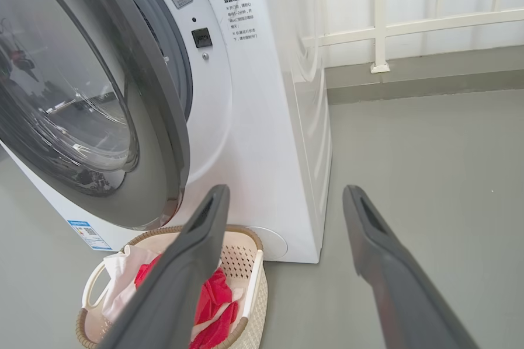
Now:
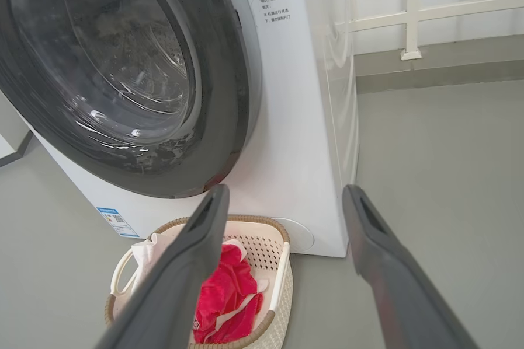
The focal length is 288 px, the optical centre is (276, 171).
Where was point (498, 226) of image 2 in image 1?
[459, 229]
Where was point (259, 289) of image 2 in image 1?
[235, 297]
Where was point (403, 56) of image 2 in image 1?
[372, 69]
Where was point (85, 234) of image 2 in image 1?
[55, 248]
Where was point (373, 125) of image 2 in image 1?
[345, 135]
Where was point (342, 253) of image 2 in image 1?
[315, 259]
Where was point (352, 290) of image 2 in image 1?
[325, 295]
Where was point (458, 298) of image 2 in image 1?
hidden
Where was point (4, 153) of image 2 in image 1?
out of view
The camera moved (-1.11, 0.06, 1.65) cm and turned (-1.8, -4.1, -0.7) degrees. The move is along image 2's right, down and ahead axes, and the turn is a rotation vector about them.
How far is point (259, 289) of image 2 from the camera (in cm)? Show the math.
Same point in image 1: (235, 297)
Lens distortion: small
Corrected for the turn = (235, 297) rotated by (1.8, 4.1, 0.7) degrees = (255, 285)
Disparity in x = 255 - 259 = -4 px, too small to triangulate
Depth ≈ 53.6 cm
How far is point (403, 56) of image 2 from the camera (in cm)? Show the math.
Same point in image 1: (372, 69)
Lens distortion: small
Corrected for the turn = (372, 69) rotated by (1.8, 4.1, 0.7) degrees = (398, 57)
Disparity in x = 398 - 403 = -5 px, too small to triangulate
Depth ≈ 111.2 cm
